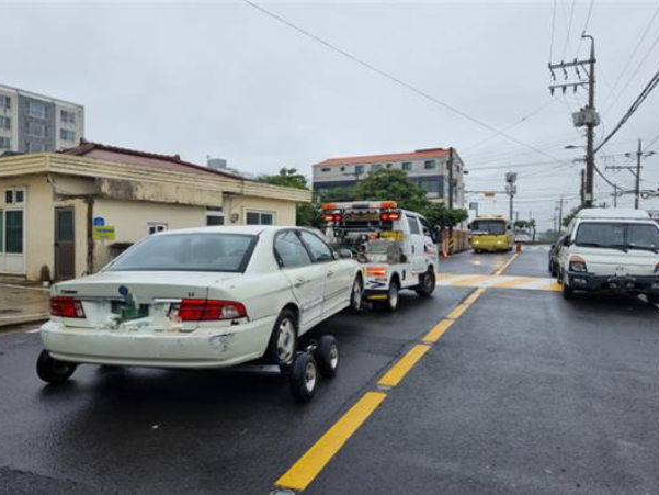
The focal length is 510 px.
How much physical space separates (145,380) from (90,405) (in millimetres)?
741

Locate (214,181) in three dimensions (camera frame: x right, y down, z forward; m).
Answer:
(-3.94, -2.25, 17.31)

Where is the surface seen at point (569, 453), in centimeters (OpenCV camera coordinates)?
(164, 141, 356)

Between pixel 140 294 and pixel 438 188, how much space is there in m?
74.9

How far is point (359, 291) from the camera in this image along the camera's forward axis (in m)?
7.86

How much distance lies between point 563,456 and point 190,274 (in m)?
3.14

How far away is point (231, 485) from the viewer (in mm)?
2995

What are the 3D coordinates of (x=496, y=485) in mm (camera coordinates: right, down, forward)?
(990, 1416, 3084)

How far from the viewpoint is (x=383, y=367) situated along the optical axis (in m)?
5.63

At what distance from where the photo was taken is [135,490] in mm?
2941

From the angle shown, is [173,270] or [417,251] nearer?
[173,270]

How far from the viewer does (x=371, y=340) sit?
6.95 meters

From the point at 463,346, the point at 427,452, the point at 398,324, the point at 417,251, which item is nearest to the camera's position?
the point at 427,452

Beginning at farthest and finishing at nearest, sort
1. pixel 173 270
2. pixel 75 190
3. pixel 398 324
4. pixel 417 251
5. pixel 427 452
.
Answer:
pixel 75 190, pixel 417 251, pixel 398 324, pixel 173 270, pixel 427 452

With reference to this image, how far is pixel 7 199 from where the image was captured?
14237 mm

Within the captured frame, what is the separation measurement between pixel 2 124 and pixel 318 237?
7472cm

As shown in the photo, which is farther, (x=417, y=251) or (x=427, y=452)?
(x=417, y=251)

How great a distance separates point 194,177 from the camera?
646 inches

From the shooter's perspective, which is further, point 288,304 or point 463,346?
point 463,346

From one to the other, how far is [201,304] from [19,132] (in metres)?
77.8

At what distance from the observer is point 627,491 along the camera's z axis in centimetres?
306

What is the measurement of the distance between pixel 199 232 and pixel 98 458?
2.59 m

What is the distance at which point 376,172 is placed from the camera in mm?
43061
